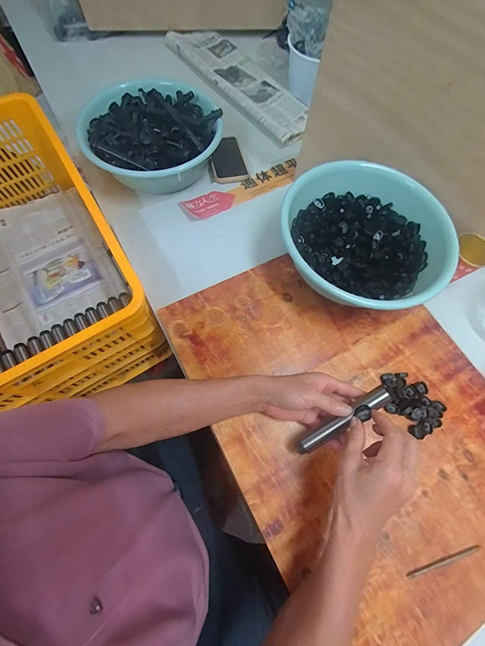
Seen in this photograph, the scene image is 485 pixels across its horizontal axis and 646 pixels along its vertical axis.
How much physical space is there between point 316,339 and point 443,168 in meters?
0.379

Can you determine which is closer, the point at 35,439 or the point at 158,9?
the point at 35,439

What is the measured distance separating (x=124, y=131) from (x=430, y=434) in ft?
2.703

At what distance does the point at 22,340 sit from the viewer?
0.609 m

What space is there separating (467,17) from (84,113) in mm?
674

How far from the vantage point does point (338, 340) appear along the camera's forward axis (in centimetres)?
49.8

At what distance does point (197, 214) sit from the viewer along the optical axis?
1.979 feet

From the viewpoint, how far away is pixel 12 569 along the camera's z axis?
18.3 cm

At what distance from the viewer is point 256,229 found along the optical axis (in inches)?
24.08

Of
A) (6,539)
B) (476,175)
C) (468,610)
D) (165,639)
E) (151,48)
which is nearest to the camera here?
(6,539)

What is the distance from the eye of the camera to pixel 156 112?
2.012ft

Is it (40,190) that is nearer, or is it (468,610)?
(468,610)

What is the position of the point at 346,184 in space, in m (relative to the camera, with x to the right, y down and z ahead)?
(0.204, -0.273, 0.546)

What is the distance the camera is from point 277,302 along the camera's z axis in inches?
20.45

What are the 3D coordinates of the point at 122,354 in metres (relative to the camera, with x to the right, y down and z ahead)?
(-0.249, 0.065, 0.574)

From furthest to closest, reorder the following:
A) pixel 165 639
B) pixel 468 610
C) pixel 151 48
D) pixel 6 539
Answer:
pixel 151 48 → pixel 468 610 → pixel 165 639 → pixel 6 539

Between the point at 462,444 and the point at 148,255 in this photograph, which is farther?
the point at 148,255

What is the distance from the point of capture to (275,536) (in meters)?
0.387

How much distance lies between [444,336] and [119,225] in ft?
2.249

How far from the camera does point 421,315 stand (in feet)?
1.716

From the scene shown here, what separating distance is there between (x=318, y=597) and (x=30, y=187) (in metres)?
1.035

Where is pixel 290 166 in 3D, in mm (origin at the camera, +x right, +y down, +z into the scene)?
(118, -385, 681)

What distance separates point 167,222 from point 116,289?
8.76 inches
